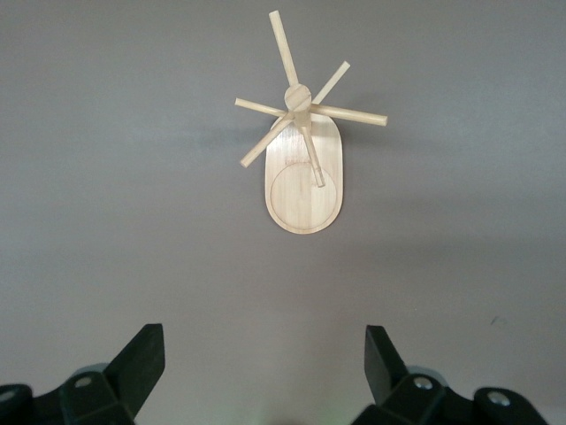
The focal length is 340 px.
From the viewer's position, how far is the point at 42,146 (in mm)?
633

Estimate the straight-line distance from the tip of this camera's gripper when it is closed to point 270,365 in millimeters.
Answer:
558

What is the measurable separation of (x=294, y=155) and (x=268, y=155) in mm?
46

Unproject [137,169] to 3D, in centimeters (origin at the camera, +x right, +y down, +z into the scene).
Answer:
(-27.3, -8.6, 62.8)

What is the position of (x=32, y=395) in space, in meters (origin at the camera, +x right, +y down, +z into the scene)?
(-0.076, 0.054, 0.102)

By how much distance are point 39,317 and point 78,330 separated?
8.4 cm

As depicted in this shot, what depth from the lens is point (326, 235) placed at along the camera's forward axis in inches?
24.57

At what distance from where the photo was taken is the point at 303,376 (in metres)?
0.671

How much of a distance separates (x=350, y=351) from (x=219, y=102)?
52.2 centimetres

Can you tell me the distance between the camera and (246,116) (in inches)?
23.65

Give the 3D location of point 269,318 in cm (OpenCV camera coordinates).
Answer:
(-3.2, 19.5, 65.7)

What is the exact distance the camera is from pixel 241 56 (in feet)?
1.921

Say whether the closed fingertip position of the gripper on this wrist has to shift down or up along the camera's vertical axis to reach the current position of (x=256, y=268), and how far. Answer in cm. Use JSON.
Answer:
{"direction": "down", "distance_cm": 3.6}

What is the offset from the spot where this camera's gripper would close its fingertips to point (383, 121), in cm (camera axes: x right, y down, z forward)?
(10.2, -15.1, 15.8)

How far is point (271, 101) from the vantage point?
59.5 centimetres

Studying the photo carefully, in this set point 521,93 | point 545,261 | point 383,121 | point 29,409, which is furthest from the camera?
point 545,261

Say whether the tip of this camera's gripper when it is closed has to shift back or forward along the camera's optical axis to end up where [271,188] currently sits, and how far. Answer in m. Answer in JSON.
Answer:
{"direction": "forward", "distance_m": 0.445}

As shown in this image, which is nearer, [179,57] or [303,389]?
[179,57]

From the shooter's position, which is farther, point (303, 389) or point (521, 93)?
point (303, 389)

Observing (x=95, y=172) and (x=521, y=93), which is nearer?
(x=521, y=93)

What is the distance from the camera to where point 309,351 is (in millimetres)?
662

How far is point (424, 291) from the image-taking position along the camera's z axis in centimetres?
62.8

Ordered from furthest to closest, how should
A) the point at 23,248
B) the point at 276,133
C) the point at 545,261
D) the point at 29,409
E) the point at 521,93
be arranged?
the point at 23,248 → the point at 545,261 → the point at 521,93 → the point at 276,133 → the point at 29,409

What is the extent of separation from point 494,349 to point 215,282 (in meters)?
0.540

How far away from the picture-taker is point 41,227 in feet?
2.159

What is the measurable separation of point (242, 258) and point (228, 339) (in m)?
0.167

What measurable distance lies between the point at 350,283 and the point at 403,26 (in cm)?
45.1
